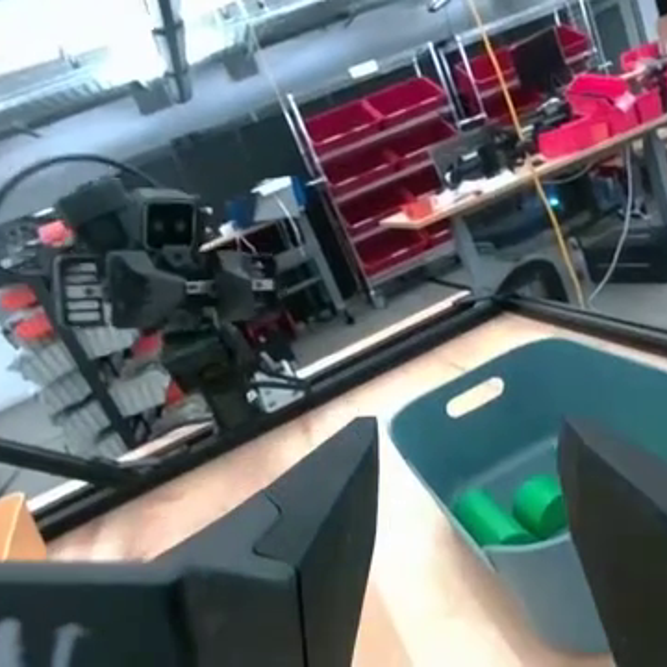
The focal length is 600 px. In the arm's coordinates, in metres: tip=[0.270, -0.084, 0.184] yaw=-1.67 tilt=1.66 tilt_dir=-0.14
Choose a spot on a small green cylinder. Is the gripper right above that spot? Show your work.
Small green cylinder: at (540, 506)
Going straight down, the gripper lands: below the picture
Gap right in the picture: about 0.010 m
Gap up in the picture: about 0.215 m
Picture right, in the arm's axes = (cos(yaw), sin(yaw)) = (cos(-1.67), sin(-1.67)) = (-0.099, -0.995)
Picture up, in the arm's axes = (-sin(yaw), cos(yaw)) = (0.995, -0.099)
Move = gap right * picture right + gap up * picture up = 0.010 * (-0.099, -0.995) + 0.215 * (0.995, -0.099) = (0.213, -0.031) m
New position = tip + move = (0.270, -0.084) + (0.213, -0.031) = (0.483, -0.115) m
Length of the move = sqrt(0.213^2 + (-0.031)^2) = 0.215 m
Lined up (within 0.02 m)? 0.215 >= 0.02, so no
